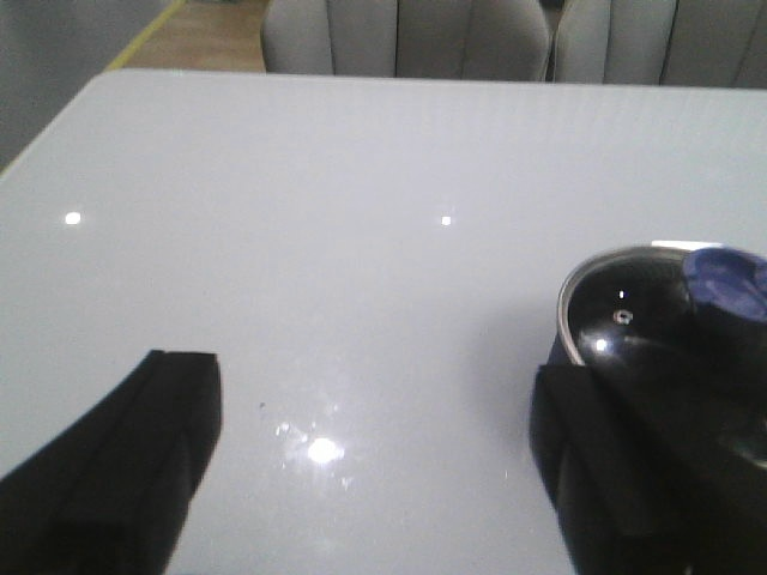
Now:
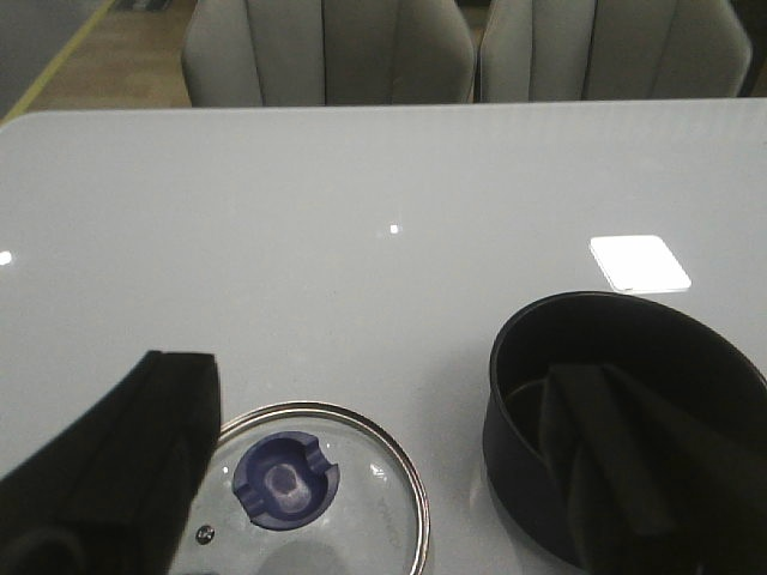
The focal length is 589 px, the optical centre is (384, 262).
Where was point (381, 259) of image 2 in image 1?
[446, 223]
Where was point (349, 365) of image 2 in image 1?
[410, 317]
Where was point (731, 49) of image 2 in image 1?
out of view
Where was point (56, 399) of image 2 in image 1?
[136, 324]
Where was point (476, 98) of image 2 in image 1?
[547, 84]
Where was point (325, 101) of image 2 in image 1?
[394, 81]
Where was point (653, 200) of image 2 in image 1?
[730, 185]
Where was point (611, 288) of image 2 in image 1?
hidden
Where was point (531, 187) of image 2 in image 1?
[602, 165]
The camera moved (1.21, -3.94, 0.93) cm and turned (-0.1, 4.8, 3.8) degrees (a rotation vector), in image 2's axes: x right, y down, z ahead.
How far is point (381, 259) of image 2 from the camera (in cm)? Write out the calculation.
Same point in image 1: (446, 223)
Lens distortion: small
Without the rotation = (446, 223) rotated by (0.1, -4.8, -3.8) degrees = (394, 220)
Shift in y = 220 - 259 = -39 px
Pixels from centre = 220 - 262 = -42 px
Depth = (focal length · move down - pixels from centre · move ahead) / shift = (589 · (-3.94) - (-42) · 0.93) / (-39) = (-2320.66 - (-39.06)) / (-39) = -2281.6 / (-39) = 58.5 cm
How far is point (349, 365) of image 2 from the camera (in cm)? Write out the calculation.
Same point in image 1: (410, 317)
Lens distortion: small
Without the rotation = (410, 317) rotated by (0.1, -4.8, -3.8) degrees = (364, 316)
Shift in y = 316 - 365 = -49 px
Pixels from centre = 316 - 262 = 54 px
Depth = (focal length · move down - pixels from centre · move ahead) / shift = (589 · (-3.94) - 54 · 0.93) / (-49) = (-2320.66 - 50.22) / (-49) = -2370.88 / (-49) = 48.4 cm
